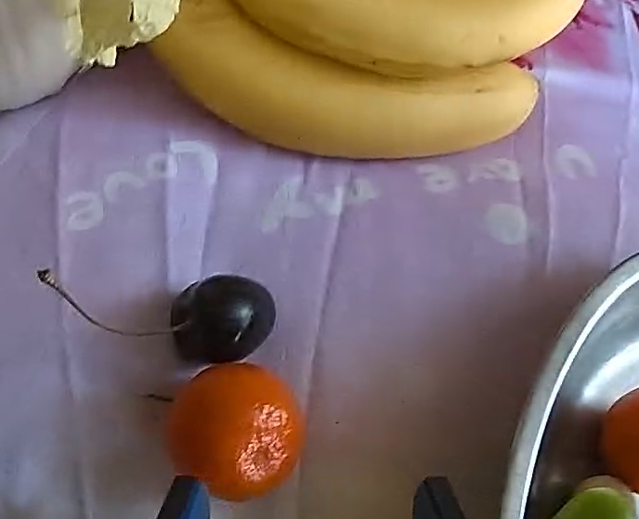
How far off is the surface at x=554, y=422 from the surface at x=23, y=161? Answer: ~8.1 inches
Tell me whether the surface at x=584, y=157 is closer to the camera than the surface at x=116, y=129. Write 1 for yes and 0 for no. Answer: 0
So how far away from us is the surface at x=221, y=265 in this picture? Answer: ~7.2 inches
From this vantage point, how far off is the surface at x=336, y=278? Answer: ~7.4 inches
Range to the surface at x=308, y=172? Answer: ~8.1 inches
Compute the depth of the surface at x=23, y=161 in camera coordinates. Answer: ~7.3 inches
